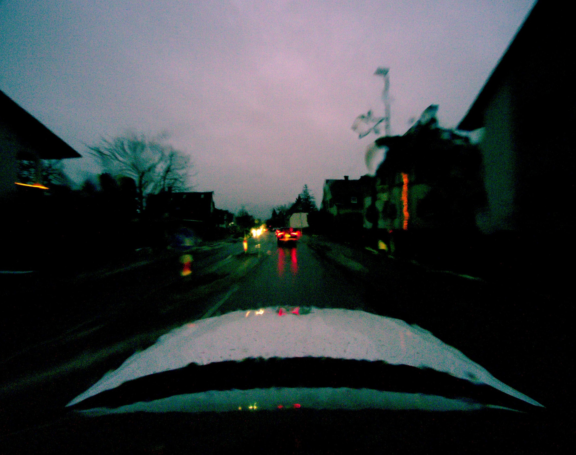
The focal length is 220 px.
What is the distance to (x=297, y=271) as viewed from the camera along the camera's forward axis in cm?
750

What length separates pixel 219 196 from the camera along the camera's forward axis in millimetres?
5699

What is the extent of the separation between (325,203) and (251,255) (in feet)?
110

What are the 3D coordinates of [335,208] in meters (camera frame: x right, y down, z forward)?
(7.58, -3.09, 37.34)

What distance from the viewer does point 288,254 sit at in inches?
741

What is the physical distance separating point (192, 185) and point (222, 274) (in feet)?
59.0

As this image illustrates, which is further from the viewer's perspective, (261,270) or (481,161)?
(481,161)

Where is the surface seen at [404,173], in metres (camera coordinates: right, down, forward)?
(8.84, -4.08, 16.97)

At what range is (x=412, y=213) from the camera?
16.9 metres

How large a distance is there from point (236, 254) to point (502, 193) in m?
12.8

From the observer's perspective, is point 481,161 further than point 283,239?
No

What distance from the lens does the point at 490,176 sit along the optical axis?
990 centimetres

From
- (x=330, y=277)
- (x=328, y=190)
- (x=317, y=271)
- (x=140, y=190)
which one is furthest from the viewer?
(x=328, y=190)

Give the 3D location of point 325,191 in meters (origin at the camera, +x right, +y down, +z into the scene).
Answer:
(6.54, -6.82, 42.64)

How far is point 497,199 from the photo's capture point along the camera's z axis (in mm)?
9577

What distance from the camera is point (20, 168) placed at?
12.7 metres

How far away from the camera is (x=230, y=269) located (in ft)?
26.8

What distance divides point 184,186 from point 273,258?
15.6 meters

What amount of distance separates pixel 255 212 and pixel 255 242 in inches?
65.3

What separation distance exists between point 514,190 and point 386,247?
17.9ft

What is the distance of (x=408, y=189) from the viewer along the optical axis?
17.0 m

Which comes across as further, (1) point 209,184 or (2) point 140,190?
(2) point 140,190

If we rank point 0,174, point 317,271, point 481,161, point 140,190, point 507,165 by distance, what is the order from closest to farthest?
point 317,271
point 507,165
point 481,161
point 0,174
point 140,190
